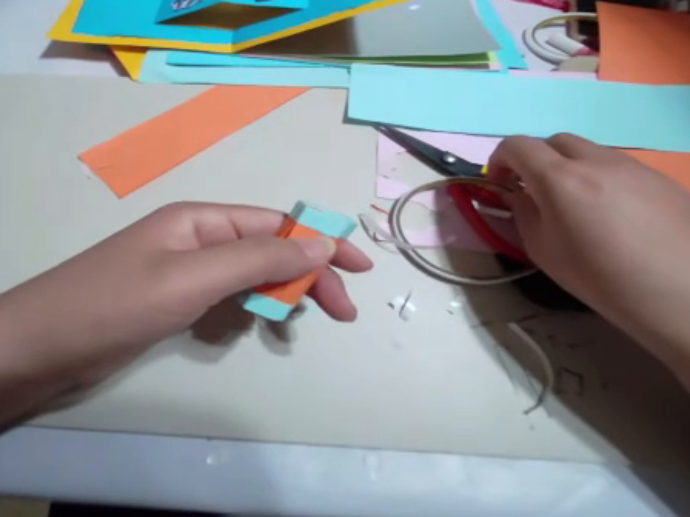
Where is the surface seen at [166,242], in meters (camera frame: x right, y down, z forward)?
(-0.065, -0.006, 0.174)

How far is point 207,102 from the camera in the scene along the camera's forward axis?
31.2cm

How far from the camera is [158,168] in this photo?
0.937 feet

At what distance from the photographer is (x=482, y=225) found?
0.992 ft

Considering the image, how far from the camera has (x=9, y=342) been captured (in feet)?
0.501

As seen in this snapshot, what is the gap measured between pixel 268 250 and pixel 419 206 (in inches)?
6.16

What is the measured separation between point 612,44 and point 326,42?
0.780 ft

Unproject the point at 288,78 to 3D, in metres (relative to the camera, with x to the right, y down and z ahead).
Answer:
(-0.039, -0.175, 0.330)

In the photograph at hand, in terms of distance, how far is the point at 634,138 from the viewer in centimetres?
33.9

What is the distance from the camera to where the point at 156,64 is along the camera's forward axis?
0.319 meters

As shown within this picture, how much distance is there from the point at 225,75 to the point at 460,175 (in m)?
0.194

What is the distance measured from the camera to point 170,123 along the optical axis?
0.299 metres

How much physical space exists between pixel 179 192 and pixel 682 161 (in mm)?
325

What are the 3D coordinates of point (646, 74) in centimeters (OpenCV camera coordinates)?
(23.4, -18.6, 36.9)

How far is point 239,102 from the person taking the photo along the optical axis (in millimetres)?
315

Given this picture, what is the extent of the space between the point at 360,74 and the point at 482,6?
184 millimetres

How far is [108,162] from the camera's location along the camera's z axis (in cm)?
28.2
